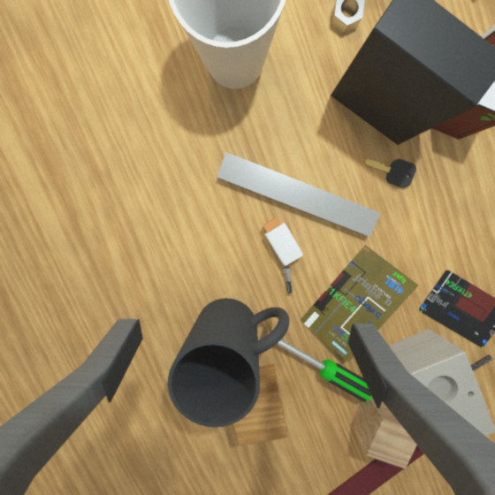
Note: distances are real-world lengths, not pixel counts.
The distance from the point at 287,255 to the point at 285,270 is 18 millimetres.
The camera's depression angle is 83°.
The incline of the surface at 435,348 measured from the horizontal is 90°.
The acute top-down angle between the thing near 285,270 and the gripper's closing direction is 81°.
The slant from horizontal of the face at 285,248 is 0°.
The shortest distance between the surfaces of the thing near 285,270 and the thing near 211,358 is 27 millimetres.
